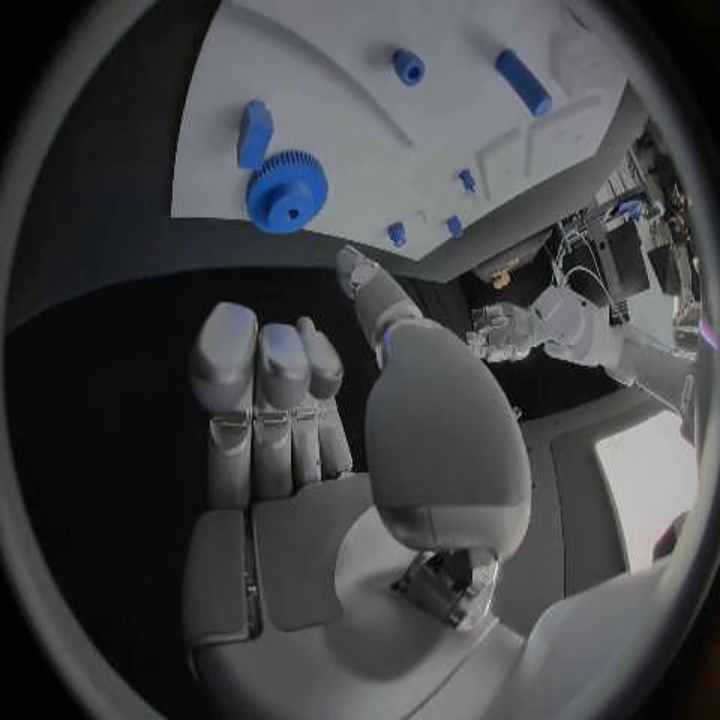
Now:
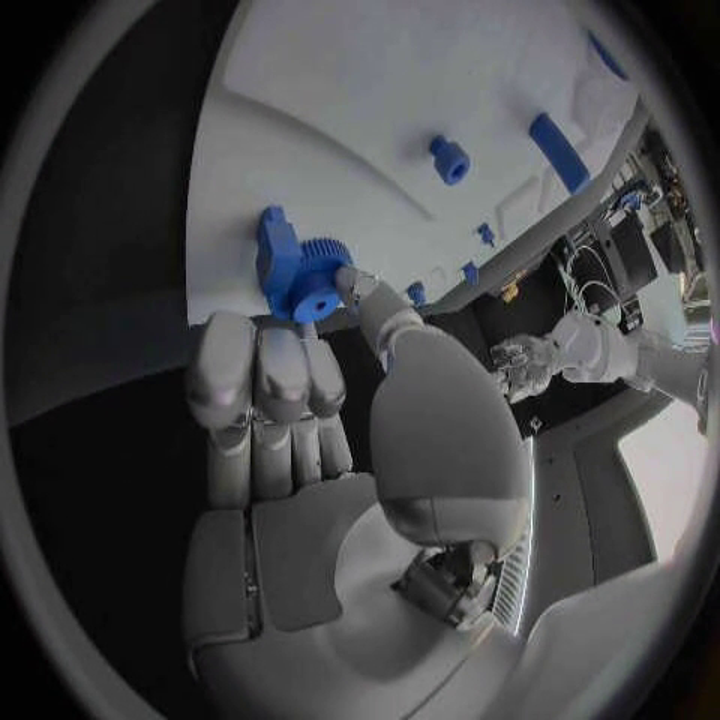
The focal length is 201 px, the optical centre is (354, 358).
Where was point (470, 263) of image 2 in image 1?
[454, 217]
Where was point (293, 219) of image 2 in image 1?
[274, 119]
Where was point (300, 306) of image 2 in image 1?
[274, 209]
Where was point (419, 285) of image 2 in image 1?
[399, 226]
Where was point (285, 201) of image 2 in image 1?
[268, 98]
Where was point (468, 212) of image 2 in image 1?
[447, 150]
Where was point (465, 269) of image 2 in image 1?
[449, 222]
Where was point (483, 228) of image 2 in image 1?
[465, 175]
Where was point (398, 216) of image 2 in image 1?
[374, 135]
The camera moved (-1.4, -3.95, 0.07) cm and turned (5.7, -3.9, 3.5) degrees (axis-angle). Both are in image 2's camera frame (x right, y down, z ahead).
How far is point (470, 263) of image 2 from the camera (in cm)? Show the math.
In image 1: (454, 217)
Lens distortion: too large to triangulate
Depth ≈ 25.5 cm
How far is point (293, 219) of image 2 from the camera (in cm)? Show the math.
In image 1: (274, 119)
Lens distortion: too large to triangulate
Depth ≈ 8.7 cm
